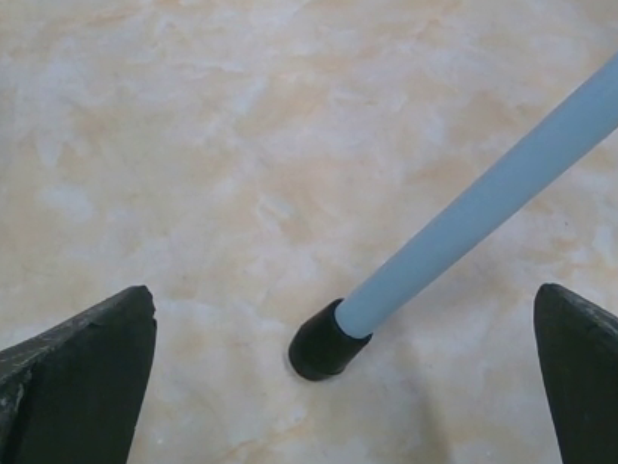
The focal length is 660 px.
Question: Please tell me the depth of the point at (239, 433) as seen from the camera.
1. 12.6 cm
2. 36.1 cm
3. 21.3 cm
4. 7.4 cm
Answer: 3

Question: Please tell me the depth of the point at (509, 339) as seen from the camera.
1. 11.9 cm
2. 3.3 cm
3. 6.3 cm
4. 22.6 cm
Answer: 4

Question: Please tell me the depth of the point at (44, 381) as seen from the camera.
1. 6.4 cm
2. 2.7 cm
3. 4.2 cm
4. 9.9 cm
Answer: 4

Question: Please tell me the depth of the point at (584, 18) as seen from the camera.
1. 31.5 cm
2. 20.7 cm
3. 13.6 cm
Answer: 1

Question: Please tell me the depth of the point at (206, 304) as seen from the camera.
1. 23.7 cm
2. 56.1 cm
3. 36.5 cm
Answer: 1

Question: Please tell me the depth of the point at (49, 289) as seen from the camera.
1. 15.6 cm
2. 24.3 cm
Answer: 2

